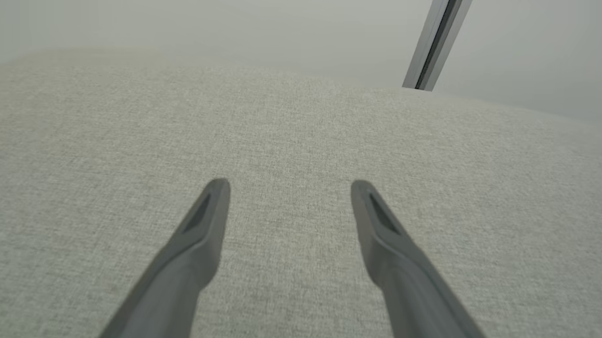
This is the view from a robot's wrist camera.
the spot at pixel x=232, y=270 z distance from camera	6.4 in
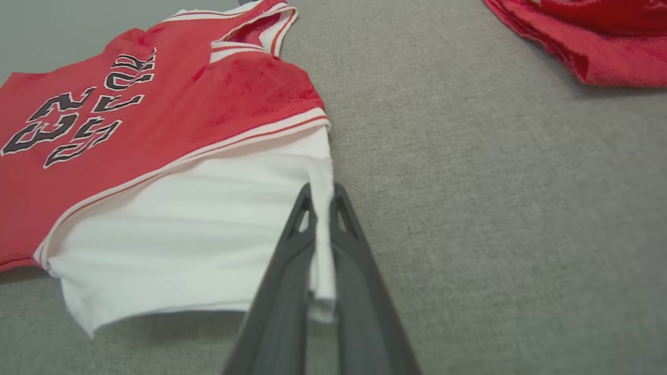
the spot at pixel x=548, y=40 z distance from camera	7.1 in
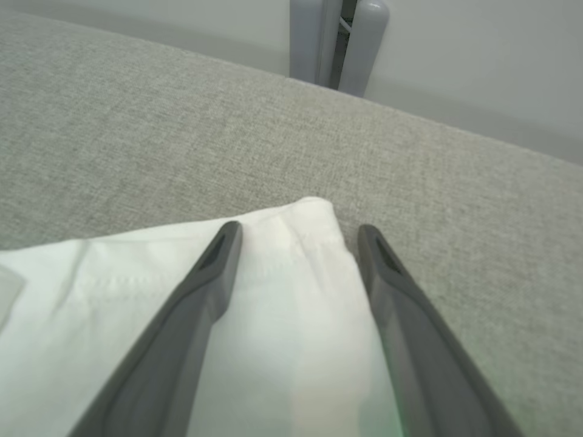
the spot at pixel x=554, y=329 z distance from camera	4.2 in
